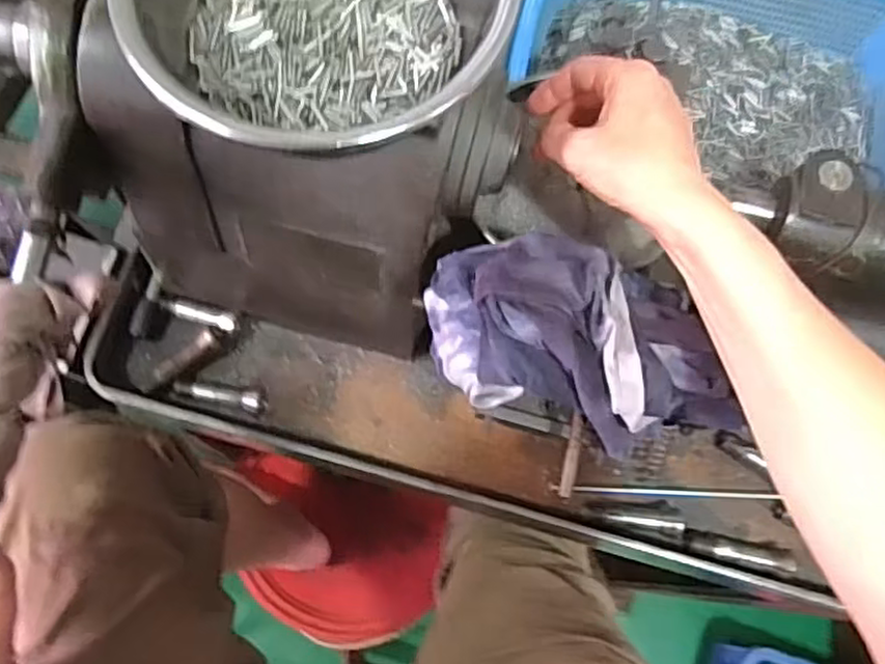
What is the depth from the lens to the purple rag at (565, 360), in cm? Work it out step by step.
Opposite edges: (423, 297), (742, 410)
Physical size across the line of sight ≈ 18.8 cm
Size in the image = √((742 − 423)² + (410 − 297)²) = 338 px
Focal length ≈ 720 px
Depth = focal length × physical size / size in the image = 720 × 18.8 / 338 = 40.0 cm
